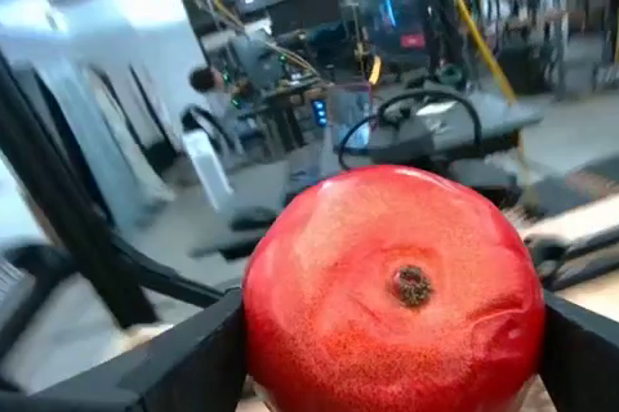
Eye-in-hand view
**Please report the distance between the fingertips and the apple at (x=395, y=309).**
2.3 centimeters.

